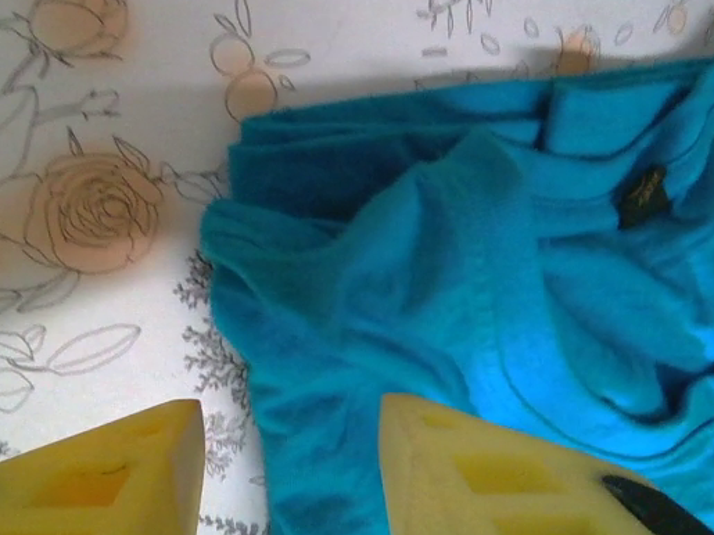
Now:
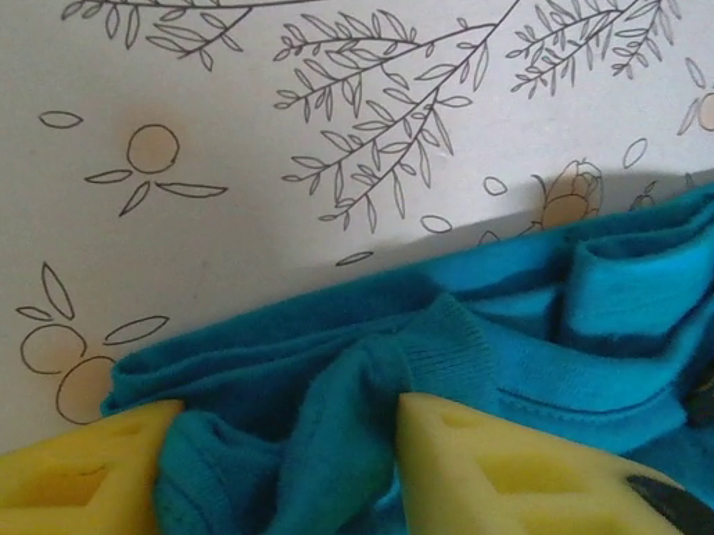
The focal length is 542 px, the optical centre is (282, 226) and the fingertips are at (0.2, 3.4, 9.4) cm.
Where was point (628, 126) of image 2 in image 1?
[621, 13]
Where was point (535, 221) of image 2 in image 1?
[553, 64]
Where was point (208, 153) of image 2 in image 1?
out of view
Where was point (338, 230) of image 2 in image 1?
[428, 28]
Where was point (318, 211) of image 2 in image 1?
[417, 8]
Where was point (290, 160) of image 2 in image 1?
out of view
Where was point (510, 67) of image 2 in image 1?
out of view
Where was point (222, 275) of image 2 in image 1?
[349, 34]
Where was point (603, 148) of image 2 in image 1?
[604, 24]
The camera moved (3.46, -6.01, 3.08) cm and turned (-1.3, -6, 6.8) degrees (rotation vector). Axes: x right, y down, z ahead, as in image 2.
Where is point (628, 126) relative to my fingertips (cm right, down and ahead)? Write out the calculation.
In image 1: (621, 13)
Lens distortion: small
With the camera's turn undone = (621, 13) rotated by (1.3, 6, -6.8) degrees = (678, -63)
Parallax in y = -63 - 126 = -189 px
Pixels from centre = -63 - 226 = -289 px
Depth = (focal length · move down - pixels from centre · move ahead) / parallax = (542 · (-6.01) - (-289) · 3.08) / (-189) = (-3257.42 - (-890.12)) / (-189) = -2367.3 / (-189) = 12.5 cm
Right of the camera = (x - centre x) · depth / focal length = (628 - 282) · 12.5 / 542 = 8.0 cm
Down from the camera = (y - centre y) · depth / focal length = (126 - 226) · 12.5 / 542 = -2.3 cm
From the fingertips = (right, down, depth) - fingertips = (8.0, -2.3, 12.5) - (0.2, 3.4, 9.4) = (7.8, -5.7, 3.1) cm
Between the fingers? no
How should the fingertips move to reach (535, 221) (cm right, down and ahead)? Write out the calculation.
In image 1: (553, 64)
Lens distortion: small
With the camera's turn undone = (553, 64) rotated by (1.3, 6, -6.8) degrees = (607, 4)
Parallax in y = 4 - 221 = -217 px
Pixels from centre = 4 - 226 = -222 px
Depth = (focal length · move down - pixels from centre · move ahead) / parallax = (542 · (-6.01) - (-222) · 3.08) / (-217) = (-3257.42 - (-683.76)) / (-217) = -2573.66 / (-217) = 11.9 cm
Right of the camera = (x - centre x) · depth / focal length = (535 - 282) · 11.9 / 542 = 5.6 cm
Down from the camera = (y - centre y) · depth / focal length = (221 - 226) · 11.9 / 542 = -0.1 cm
From the fingertips = (right, down, depth) - fingertips = (5.6, -0.1, 11.9) - (0.2, 3.4, 9.4) = (5.4, -3.5, 2.5) cm
Between the fingers? no
